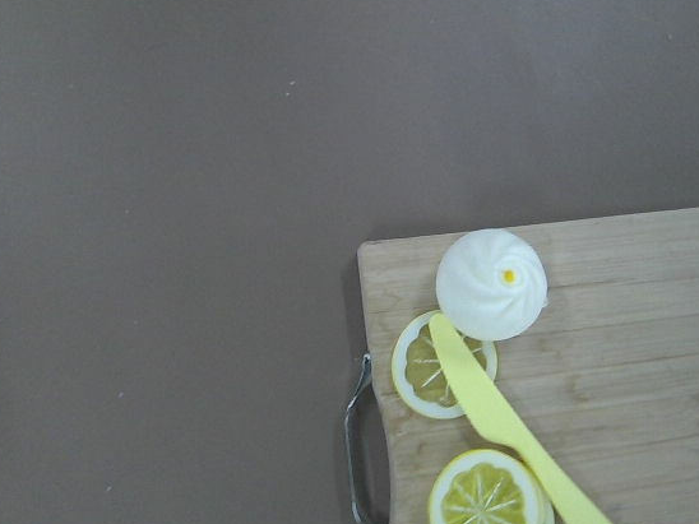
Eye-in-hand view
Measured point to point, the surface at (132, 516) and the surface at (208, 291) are 12.6 cm apart.
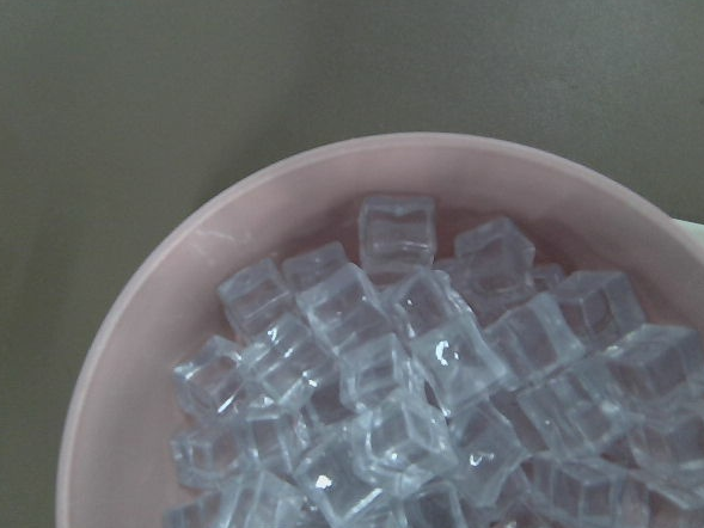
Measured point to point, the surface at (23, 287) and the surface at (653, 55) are 31.6 cm apart.
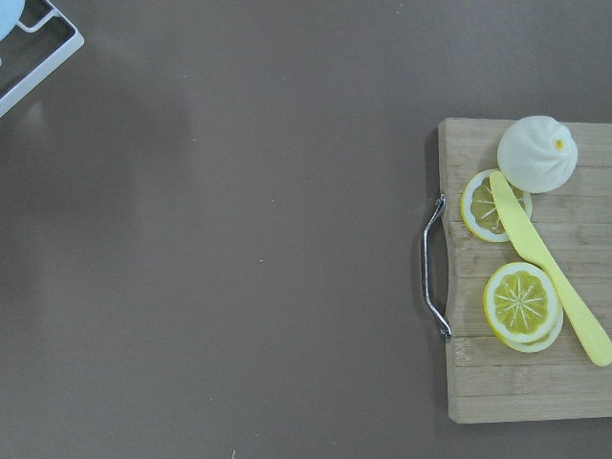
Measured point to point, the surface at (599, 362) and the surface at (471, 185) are 16.8 cm apart.
